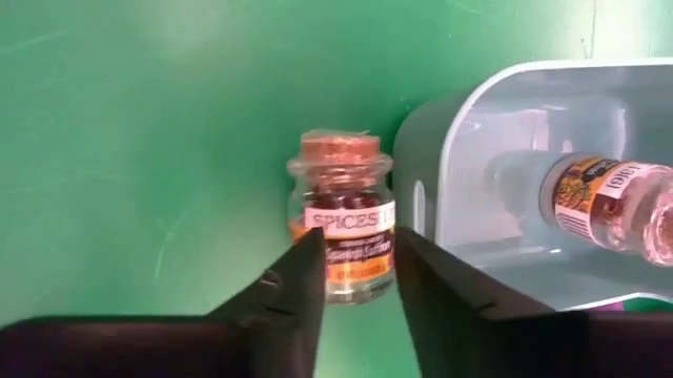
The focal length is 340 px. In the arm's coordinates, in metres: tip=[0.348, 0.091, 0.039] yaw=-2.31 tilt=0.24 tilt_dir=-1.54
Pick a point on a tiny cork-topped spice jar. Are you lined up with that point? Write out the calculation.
Tiny cork-topped spice jar: pixel (342, 236)
Where the gripper would land: (361, 238)
Gap right in the picture ≈ -0.007 m
Gap up in the picture ≈ 0.000 m
Picture right, in the arm's axes = (cos(yaw), sin(yaw)) = (cos(-2.31), sin(-2.31)) = (-0.674, -0.739)
Picture up, in the arm's axes = (-sin(yaw), cos(yaw)) = (0.739, -0.674)
Move = gap right × picture right + gap up × picture up = -0.007 × (-0.674, -0.739) + 0.000 × (0.739, -0.674) = (0.005, 0.005) m
Target = tip + move = (0.348, 0.091) + (0.005, 0.005) = (0.353, 0.096) m
Length of the move = √(0.005² + 0.005²) = 0.007 m
Lined up (within 0.02 m)? 0.007 < 0.02, so yes
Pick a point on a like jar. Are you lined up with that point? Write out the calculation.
Like jar: pixel (609, 205)
Where the gripper would land: (361, 238)
Gap right in the picture ≈ 0.109 m
Gap up in the picture ≈ 0.005 m
Picture right, in the arm's axes = (cos(yaw), sin(yaw)) = (cos(-2.31), sin(-2.31)) = (-0.674, -0.739)
Picture up, in the arm's axes = (-sin(yaw), cos(yaw)) = (0.739, -0.674)
Move = gap right × picture right + gap up × picture up = 0.109 × (-0.674, -0.739) + 0.005 × (0.739, -0.674) = (-0.070, -0.084) m
Target = tip + move = (0.348, 0.091) + (-0.070, -0.084) = (0.278, 0.007) m
Length of the move = √((-0.070)² + (-0.084)²) = 0.109 m
Lined up (within 0.02 m)? 0.109 ≥ 0.02, so no
